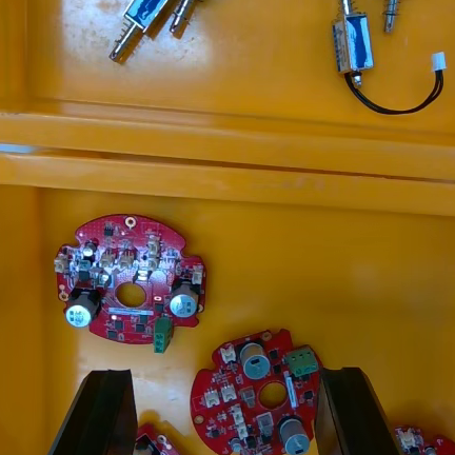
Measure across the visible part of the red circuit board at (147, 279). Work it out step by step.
Physical size ≈ 9.0 cm
Opposite edges: (57, 279), (204, 279)
Size in pixels = 204 − 57 = 147 px
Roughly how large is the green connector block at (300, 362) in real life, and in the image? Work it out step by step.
Physical size ≈ 1.7 cm
Opposite edges: (289, 366), (315, 358)
Size in pixels = √((315 − 289)² + (366 − 358)²) = 27 px
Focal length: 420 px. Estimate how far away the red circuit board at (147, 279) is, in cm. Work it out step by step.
Depth = focal length × physical size ÷ size in pixels = 420 × 9.0 ÷ 147 = 25.7 cm
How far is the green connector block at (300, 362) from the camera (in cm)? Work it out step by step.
Depth = focal length × physical size ÷ size in pixels = 420 × 1.7 ÷ 27 = 26.4 cm
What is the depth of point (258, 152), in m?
0.183
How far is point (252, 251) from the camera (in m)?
0.257
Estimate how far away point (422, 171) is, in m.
0.184
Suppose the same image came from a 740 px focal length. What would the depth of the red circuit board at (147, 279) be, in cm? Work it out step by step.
Depth = focal length × physical size ÷ size in pixels = 740 × 9.0 ÷ 147 = 45.3 cm
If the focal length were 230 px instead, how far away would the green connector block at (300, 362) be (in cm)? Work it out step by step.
Depth = focal length × physical size ÷ size in pixels = 230 × 1.7 ÷ 27 = 14.5 cm
